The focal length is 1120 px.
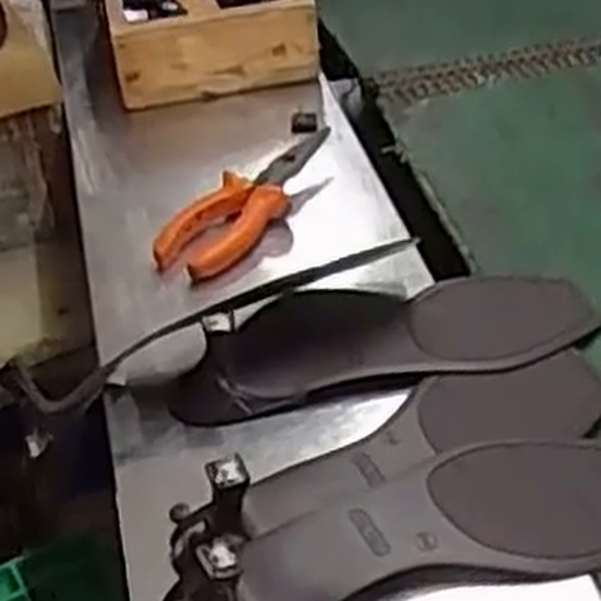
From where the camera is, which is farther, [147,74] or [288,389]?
[147,74]

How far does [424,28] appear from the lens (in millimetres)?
1450

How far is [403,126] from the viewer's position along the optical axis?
2.800ft

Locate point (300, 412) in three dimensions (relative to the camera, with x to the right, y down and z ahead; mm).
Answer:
(0, 58, 577)

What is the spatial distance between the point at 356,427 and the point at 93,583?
12.55 inches

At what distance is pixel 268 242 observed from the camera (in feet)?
2.316

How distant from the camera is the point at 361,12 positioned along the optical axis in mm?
1401

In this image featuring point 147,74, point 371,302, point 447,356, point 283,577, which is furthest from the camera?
point 147,74

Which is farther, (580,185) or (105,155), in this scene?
(105,155)

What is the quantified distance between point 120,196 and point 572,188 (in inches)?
13.65

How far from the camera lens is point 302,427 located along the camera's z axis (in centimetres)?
57.0

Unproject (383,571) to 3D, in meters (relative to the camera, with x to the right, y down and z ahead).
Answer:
(0.036, 0.117, 0.477)

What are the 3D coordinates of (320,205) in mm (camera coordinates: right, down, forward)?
(13, -63, 747)

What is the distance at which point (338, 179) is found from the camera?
76.8cm

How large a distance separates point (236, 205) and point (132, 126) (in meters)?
0.198

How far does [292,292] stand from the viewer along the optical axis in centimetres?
66.4

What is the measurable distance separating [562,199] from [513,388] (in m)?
0.205

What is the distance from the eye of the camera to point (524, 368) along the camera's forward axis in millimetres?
597

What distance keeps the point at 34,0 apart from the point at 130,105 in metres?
0.179

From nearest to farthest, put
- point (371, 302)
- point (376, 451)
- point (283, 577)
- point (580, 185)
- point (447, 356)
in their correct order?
point (283, 577), point (376, 451), point (447, 356), point (371, 302), point (580, 185)

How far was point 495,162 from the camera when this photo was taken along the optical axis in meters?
0.794

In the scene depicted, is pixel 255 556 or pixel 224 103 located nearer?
pixel 255 556

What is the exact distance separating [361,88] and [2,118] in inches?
11.12
